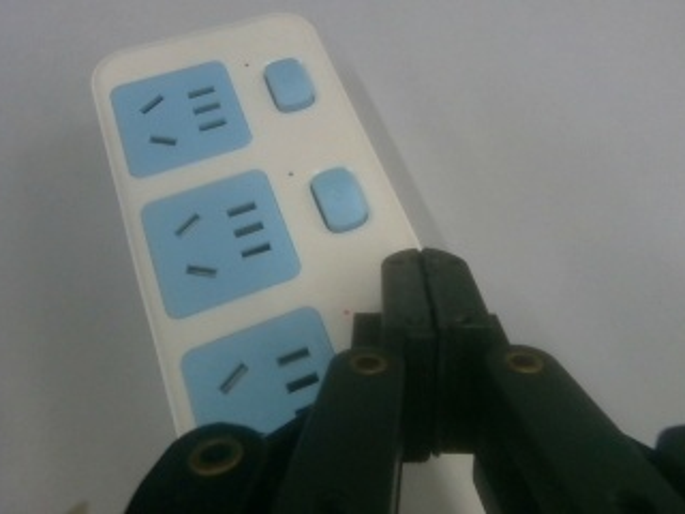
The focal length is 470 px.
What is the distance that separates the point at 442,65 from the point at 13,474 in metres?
0.192

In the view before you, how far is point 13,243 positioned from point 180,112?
0.230ft

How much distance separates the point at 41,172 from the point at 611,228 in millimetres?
196

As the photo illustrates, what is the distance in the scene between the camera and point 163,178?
130mm

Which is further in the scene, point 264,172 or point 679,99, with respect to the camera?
point 679,99

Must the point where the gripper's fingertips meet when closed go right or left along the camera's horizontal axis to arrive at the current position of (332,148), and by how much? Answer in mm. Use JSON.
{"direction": "left", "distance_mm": 20}

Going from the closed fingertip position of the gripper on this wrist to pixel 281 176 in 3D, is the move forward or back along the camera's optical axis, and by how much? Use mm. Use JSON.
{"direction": "forward", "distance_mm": 19}

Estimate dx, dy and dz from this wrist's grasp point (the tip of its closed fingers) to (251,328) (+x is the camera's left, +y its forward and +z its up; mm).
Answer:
(39, 3, -11)

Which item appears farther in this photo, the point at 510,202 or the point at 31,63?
the point at 31,63

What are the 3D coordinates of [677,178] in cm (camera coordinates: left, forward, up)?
(-12.5, 16.3, 2.9)

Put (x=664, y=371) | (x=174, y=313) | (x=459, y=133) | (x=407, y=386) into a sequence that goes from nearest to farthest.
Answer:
(x=407, y=386)
(x=174, y=313)
(x=664, y=371)
(x=459, y=133)

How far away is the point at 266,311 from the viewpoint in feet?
0.381

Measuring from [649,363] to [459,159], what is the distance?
0.092m

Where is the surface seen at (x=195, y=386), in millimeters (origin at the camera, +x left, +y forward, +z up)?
(33, 110, -30)

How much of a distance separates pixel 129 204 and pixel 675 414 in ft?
0.556

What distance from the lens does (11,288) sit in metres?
0.149

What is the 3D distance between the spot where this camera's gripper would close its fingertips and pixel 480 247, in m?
0.053

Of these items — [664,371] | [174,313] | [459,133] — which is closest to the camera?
[174,313]

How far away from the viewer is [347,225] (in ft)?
0.404

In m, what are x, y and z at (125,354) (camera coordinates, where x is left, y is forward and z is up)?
(0.063, 0.141, -0.029)

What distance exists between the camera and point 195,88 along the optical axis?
14.2 cm

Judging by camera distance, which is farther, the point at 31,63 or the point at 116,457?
the point at 31,63

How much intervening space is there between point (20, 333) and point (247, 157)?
0.281ft

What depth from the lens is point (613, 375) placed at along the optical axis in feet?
0.453

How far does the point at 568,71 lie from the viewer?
182 millimetres

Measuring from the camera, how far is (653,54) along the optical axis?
0.185 metres

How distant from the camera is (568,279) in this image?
149mm
